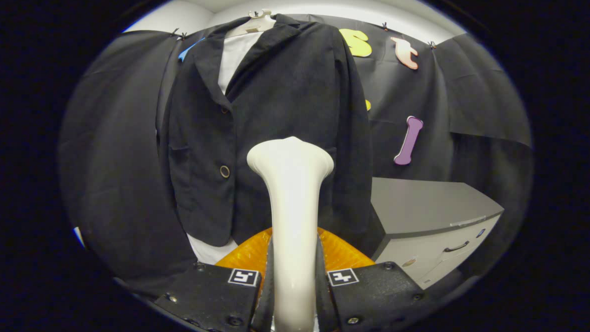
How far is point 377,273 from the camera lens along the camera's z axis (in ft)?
0.19

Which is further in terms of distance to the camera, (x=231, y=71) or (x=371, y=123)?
(x=371, y=123)

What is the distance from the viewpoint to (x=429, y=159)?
642mm

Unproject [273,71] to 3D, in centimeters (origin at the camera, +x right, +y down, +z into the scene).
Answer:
(-3.7, -18.0, 22.0)

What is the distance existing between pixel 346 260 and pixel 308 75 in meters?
0.28

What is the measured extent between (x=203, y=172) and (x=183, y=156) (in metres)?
0.07

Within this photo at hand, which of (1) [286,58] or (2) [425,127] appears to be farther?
(2) [425,127]

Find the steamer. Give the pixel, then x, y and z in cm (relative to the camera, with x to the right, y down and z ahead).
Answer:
[291, 207], at (-0.3, 3.6, 11.8)

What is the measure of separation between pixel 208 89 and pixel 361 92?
0.28 meters

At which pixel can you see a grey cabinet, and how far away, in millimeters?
(423,207), 241 millimeters

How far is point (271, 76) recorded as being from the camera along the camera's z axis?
223mm

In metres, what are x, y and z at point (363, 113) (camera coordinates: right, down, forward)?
(0.117, -0.102, 0.243)

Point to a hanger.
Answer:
[255, 22]

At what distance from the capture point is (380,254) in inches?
8.39

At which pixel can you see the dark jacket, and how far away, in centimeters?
(283, 107), 23.5 centimeters

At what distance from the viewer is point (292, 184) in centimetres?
12.8

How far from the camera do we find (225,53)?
0.23 metres

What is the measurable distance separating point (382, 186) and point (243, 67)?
42.7 cm

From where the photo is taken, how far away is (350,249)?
97 millimetres

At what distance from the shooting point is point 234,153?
25.3cm

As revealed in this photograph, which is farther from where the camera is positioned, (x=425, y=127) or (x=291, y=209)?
(x=425, y=127)
